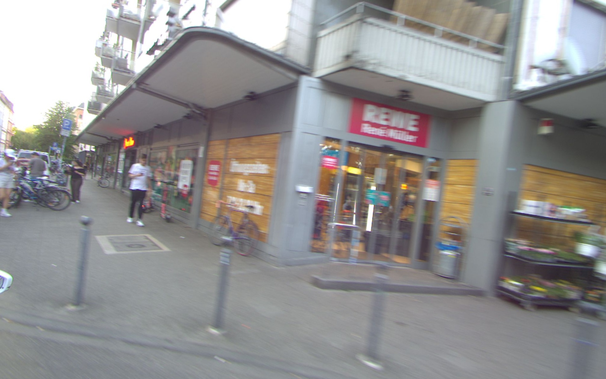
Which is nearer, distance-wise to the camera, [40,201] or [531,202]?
[531,202]

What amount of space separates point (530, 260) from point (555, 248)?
2.03 feet

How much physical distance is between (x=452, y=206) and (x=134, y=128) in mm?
15300

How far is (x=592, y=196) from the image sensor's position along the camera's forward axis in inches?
246

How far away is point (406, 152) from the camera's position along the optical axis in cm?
641

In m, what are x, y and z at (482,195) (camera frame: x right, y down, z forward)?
(3.35, -0.05, 5.84)

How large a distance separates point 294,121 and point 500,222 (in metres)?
4.13

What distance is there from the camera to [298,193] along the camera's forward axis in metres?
5.82

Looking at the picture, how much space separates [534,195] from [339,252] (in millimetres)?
3927

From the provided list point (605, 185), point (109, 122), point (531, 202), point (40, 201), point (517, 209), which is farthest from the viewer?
point (109, 122)

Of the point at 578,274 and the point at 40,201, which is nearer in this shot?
the point at 578,274

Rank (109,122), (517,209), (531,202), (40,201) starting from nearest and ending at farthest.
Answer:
(531,202), (517,209), (40,201), (109,122)

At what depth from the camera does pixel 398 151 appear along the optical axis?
6495 mm

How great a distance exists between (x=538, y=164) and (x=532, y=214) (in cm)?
117

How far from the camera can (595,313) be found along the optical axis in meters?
5.59

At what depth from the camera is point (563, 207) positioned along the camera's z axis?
5.35 m

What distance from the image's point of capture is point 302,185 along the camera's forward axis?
5.82m

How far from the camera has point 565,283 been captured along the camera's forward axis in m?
5.67

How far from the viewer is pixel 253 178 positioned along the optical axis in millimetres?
6831

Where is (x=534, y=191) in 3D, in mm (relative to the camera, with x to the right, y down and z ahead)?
(4351, -115, 5882)

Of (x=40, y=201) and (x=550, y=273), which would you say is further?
(x=40, y=201)

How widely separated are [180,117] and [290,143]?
6871mm

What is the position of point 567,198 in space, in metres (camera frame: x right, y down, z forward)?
(5.13, 0.00, 6.08)
